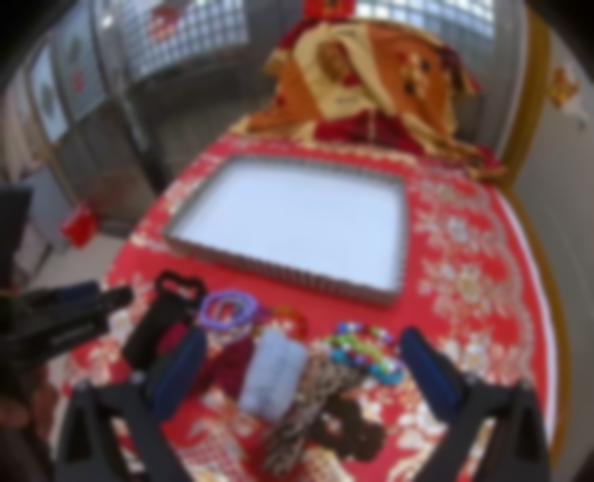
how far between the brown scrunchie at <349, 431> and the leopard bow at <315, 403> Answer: 0.042 m
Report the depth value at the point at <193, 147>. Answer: 0.922 m
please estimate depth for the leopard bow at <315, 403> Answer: 0.178 m
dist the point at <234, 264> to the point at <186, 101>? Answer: 0.924 m
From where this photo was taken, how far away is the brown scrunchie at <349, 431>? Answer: 0.160 m
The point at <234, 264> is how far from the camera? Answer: 0.280 m
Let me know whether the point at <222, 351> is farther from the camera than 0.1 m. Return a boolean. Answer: true
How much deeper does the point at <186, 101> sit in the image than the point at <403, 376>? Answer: 0.524 m
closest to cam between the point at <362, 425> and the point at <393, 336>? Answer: the point at <362, 425>
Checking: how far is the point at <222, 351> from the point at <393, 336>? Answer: 0.182 m
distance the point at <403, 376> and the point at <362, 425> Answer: 0.066 m
